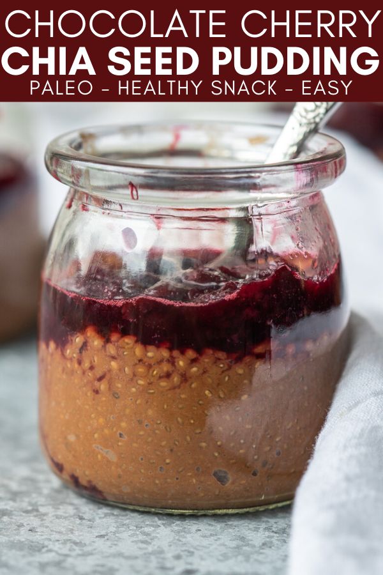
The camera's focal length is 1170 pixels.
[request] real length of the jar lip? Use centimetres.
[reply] About 6.4 centimetres.
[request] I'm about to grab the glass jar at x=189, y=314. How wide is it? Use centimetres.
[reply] About 6.5 centimetres.
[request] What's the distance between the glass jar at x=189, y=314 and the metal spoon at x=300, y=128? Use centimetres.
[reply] About 5.4 centimetres.
